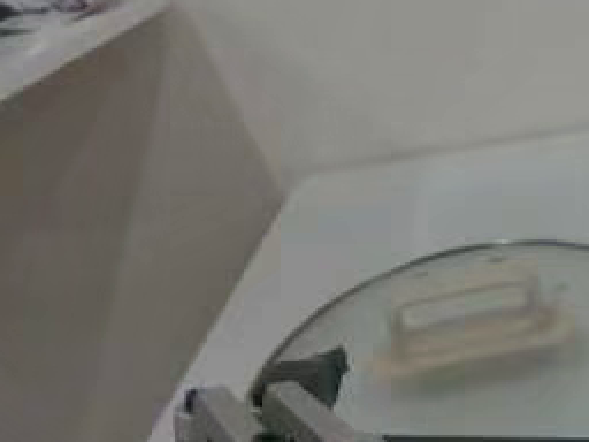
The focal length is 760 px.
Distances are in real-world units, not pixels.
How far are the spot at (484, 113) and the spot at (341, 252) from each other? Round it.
0.21m
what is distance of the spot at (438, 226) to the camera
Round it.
0.60m
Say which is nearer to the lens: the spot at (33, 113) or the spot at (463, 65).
The spot at (463, 65)
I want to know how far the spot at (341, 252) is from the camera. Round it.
0.62m
